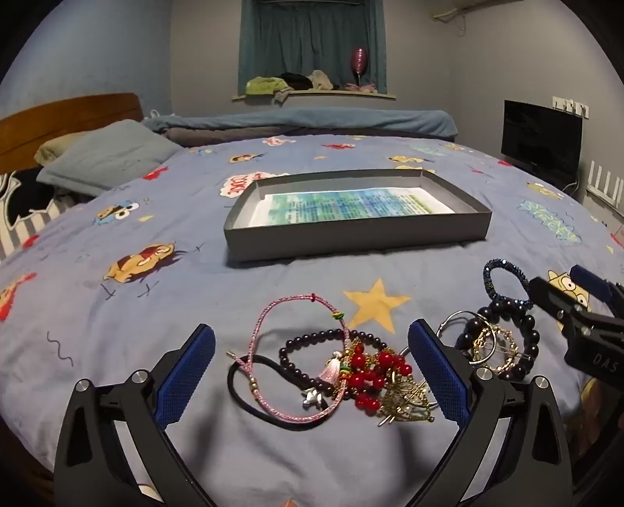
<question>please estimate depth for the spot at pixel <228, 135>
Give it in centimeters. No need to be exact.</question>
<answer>The camera is 104 cm from the spot at pixel <228, 135>.</answer>
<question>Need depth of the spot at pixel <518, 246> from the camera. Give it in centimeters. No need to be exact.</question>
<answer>Estimated at 21 cm.</answer>
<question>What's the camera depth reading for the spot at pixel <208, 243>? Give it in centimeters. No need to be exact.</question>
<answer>The spot at pixel <208, 243> sits about 27 cm away.</answer>
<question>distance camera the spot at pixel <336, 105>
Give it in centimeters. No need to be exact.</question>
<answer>The depth is 201 cm.</answer>
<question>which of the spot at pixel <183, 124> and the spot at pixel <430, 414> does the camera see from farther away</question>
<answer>The spot at pixel <183, 124>.</answer>
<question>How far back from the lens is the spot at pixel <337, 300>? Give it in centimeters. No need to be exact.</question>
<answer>Looks like 18 cm.</answer>
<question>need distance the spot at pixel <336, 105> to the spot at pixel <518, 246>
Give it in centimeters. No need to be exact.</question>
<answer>It comes to 232 cm.</answer>
